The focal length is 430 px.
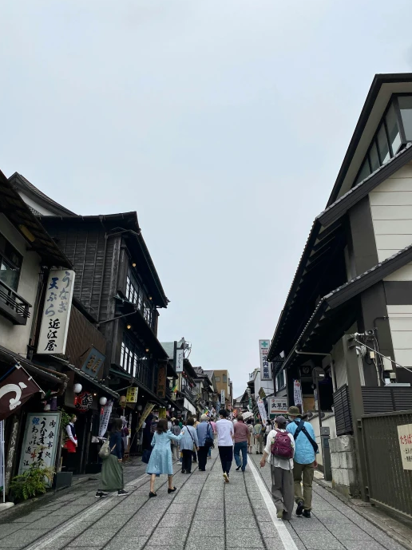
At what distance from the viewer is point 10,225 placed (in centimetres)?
1118

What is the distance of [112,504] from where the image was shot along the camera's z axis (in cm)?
906

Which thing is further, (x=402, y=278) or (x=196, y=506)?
(x=402, y=278)

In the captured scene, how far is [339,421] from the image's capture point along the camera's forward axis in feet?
35.8

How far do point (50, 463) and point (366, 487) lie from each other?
7.82 metres

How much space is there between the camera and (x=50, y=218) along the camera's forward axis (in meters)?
23.1

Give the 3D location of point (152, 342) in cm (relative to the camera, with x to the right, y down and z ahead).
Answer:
(-353, 451, 2890)

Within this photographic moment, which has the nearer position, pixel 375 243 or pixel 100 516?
pixel 100 516

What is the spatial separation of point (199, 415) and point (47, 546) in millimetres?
62343

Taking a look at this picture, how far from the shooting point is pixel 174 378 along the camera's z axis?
1593 inches

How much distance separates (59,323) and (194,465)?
8.67 m

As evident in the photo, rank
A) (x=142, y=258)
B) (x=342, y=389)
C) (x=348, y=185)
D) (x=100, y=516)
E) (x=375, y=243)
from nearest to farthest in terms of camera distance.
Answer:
(x=100, y=516) → (x=342, y=389) → (x=375, y=243) → (x=348, y=185) → (x=142, y=258)

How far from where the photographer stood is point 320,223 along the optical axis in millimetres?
12876

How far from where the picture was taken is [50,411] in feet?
39.8

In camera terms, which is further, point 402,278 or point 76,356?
point 76,356

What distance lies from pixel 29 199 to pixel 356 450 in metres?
20.5

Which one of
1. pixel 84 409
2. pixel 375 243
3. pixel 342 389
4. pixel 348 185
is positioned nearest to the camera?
pixel 342 389

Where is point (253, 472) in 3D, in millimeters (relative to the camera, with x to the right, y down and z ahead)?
(1539, 6423, 14120)

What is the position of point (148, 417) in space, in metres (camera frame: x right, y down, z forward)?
(-3.40, 8.50, 25.85)

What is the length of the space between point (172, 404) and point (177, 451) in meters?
15.2

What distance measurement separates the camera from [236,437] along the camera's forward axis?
1411 cm

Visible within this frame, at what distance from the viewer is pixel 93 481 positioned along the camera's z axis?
552 inches

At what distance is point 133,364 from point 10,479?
50.9 ft
